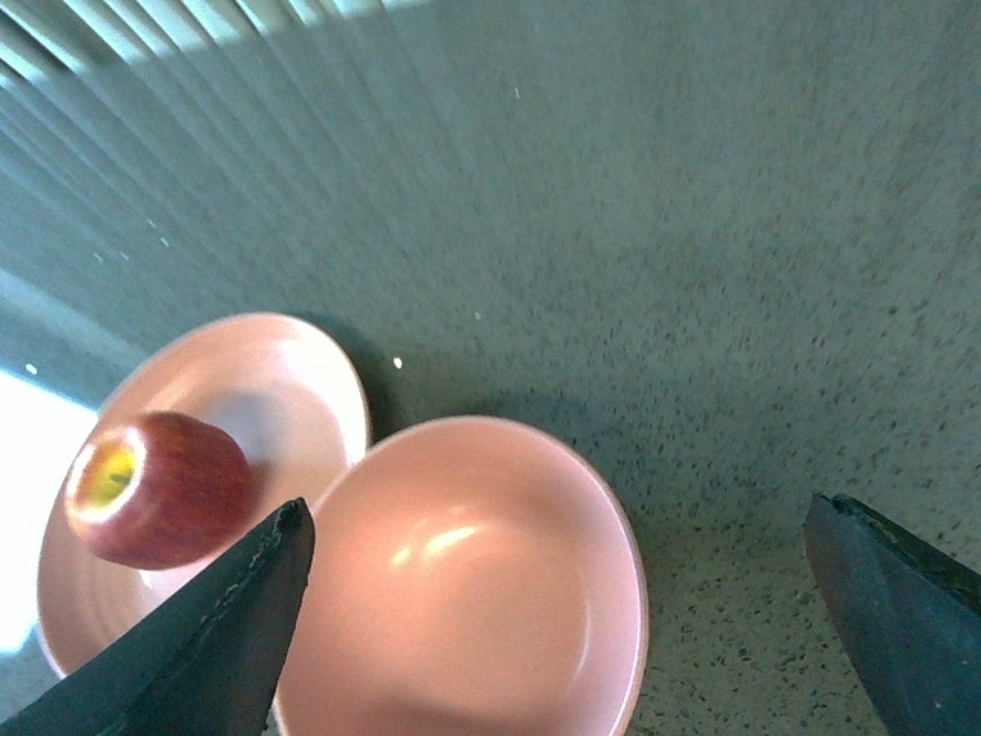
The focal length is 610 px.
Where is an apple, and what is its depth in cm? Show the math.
Pixel: (161, 491)
Edges: (121, 426), (195, 561)
Span in pixels = sqrt((195 - 121)^2 + (561 - 426)^2) = 154 px
Real span ≈ 7.2 cm
Distance from the camera = focal length * real span / span in pixels = 610 * 7.2 / 154 = 28.5 cm
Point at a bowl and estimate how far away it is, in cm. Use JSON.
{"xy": [621, 537], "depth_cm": 19.2}
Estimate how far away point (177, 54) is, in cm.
62.5
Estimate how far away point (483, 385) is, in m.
0.305
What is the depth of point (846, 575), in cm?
9.0
